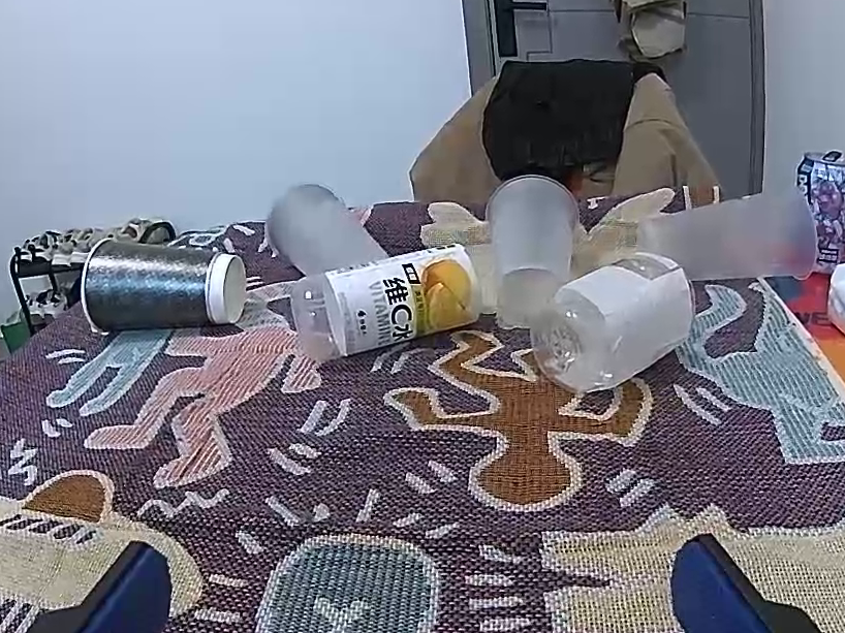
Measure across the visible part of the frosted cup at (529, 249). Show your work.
Actual span ≈ 6.6 cm
Opposite edges: (494, 254), (573, 245)
Span in the image = √((573 − 494)² + (254 − 245)²) = 80 px
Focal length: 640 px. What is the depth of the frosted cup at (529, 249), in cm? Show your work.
Distance from the camera = focal length × actual span ÷ span in the image = 640 × 6.6 ÷ 80 = 52.8 cm
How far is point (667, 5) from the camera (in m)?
1.41
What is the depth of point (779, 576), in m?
0.23
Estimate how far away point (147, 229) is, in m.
1.90
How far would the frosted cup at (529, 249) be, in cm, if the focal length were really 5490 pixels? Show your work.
Distance from the camera = focal length × actual span ÷ span in the image = 5490 × 6.6 ÷ 80 = 452.9 cm
